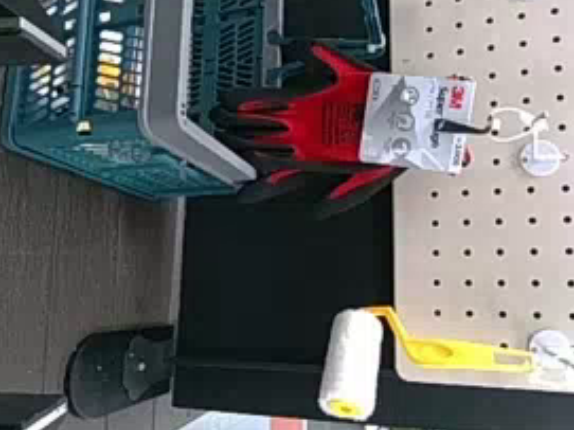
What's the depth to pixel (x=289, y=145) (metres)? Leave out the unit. 0.412
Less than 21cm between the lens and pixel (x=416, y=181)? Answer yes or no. No
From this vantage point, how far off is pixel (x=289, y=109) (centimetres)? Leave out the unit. 41.1
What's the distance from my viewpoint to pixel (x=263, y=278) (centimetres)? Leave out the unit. 53.6
